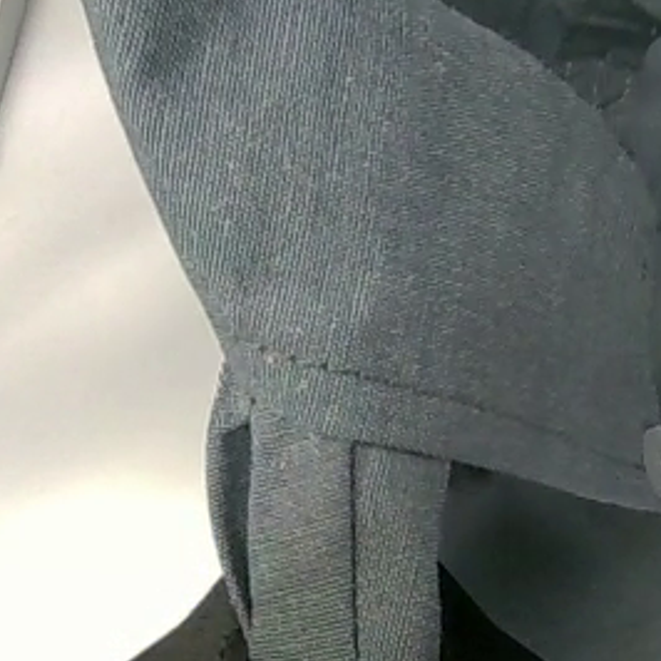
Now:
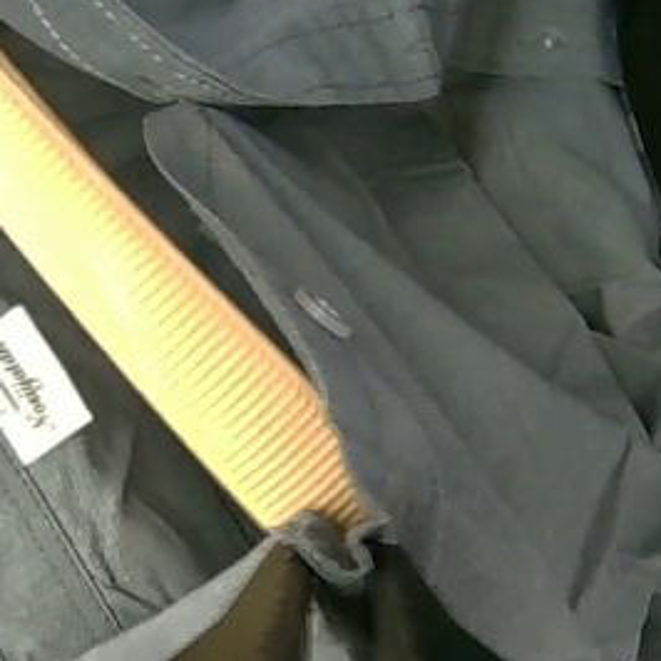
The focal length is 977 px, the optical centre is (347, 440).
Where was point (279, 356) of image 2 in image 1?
moved
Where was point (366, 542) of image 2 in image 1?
moved
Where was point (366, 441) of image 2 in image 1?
moved
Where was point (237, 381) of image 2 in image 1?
moved
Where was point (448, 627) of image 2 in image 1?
on the gripper
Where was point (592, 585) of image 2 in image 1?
out of view
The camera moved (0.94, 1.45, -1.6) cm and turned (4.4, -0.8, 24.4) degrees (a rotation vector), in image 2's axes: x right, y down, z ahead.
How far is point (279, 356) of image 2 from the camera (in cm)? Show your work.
In image 1: it moved, so can't triangulate
Depth by eye ≈ 14.8 cm
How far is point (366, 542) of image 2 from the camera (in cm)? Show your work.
In image 1: it moved, so can't triangulate
Depth by eye ≈ 14.0 cm
